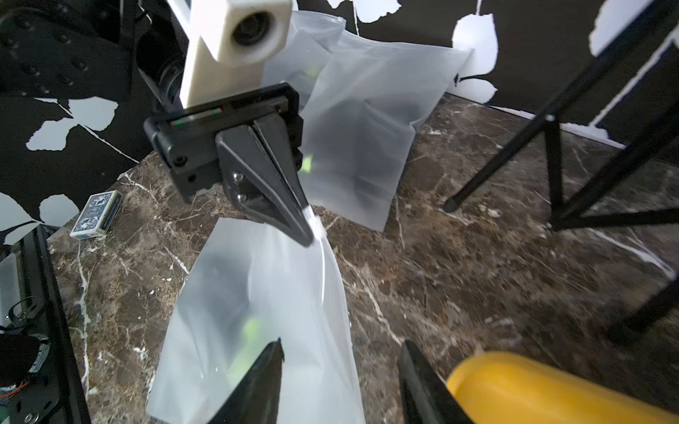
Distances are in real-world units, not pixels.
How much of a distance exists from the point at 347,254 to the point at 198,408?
0.25m

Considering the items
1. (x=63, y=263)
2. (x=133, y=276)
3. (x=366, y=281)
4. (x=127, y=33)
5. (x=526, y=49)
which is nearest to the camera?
(x=127, y=33)

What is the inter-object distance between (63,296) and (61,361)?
11.3 centimetres

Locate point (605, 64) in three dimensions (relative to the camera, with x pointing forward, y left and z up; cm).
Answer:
(15.0, -17.1, 9.1)

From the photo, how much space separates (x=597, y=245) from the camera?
274mm

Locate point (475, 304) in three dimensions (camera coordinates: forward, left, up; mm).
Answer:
(274, -161, -93)

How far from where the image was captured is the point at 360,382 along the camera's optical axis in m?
0.26

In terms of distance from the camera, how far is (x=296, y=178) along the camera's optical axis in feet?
0.48

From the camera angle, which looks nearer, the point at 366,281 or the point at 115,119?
the point at 366,281

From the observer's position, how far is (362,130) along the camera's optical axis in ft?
1.15

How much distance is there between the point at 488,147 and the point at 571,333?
24.3 centimetres

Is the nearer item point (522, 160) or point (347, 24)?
point (522, 160)

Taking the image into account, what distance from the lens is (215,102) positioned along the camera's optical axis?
145 millimetres

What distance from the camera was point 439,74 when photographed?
1.228ft

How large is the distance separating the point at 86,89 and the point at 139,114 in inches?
20.68

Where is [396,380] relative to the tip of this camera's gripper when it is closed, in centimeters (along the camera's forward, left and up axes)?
(16.2, -6.5, -11.3)

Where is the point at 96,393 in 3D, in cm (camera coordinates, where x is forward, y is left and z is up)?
(32.2, 32.5, -22.2)

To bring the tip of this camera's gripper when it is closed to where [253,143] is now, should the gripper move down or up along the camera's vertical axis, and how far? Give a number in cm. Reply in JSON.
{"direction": "up", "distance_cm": 9.2}

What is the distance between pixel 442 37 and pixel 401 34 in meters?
0.08

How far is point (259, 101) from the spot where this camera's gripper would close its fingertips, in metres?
0.15

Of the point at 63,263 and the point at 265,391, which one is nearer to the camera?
the point at 265,391

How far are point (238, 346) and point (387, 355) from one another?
189 mm

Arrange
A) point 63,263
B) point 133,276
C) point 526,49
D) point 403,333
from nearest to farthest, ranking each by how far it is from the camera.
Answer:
point 403,333, point 526,49, point 133,276, point 63,263

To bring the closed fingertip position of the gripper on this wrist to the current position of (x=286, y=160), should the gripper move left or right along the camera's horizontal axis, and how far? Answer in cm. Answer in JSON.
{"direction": "left", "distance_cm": 3.1}

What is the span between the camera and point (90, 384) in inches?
12.96

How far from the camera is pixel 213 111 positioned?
144mm

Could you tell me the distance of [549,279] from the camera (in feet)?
0.88
